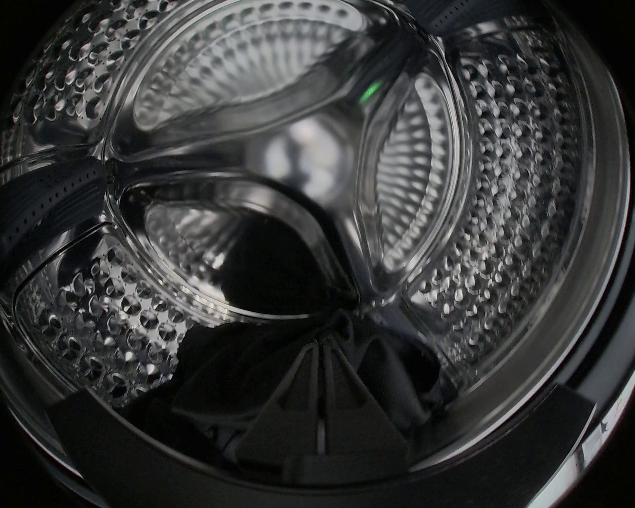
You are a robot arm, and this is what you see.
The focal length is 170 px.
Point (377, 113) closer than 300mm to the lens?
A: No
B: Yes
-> B
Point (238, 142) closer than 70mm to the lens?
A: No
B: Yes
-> A
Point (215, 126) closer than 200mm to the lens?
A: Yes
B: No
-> A
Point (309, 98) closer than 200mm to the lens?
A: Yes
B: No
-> A
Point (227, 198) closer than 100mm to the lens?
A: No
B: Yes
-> A
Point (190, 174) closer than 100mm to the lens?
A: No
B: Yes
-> A
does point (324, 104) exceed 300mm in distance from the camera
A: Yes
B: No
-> B
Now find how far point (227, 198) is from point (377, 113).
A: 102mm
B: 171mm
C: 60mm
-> B
